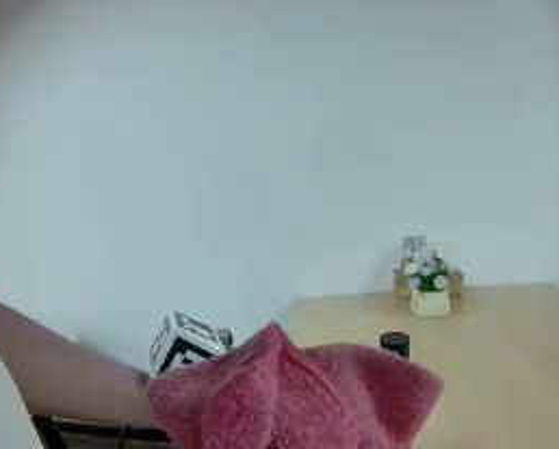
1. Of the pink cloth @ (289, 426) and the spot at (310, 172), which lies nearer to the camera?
I'd say the pink cloth @ (289, 426).
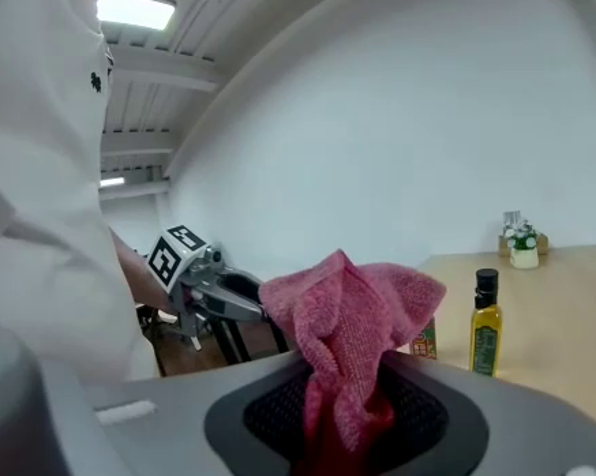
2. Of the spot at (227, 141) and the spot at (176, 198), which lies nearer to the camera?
I'd say the spot at (227, 141).
